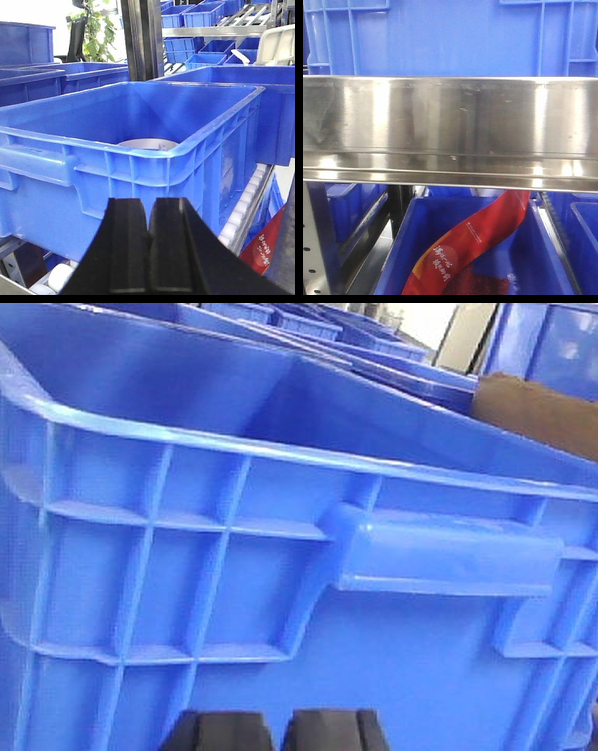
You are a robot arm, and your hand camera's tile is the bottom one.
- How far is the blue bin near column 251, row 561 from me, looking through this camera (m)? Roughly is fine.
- 0.27 meters
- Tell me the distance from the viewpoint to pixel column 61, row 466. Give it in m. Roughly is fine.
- 0.23 meters
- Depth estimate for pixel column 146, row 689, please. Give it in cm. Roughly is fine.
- 27 centimeters
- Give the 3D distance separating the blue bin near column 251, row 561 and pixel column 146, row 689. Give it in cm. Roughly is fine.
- 6 centimeters
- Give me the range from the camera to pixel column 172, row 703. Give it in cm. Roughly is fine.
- 27 centimeters
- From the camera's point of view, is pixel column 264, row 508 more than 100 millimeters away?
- Yes
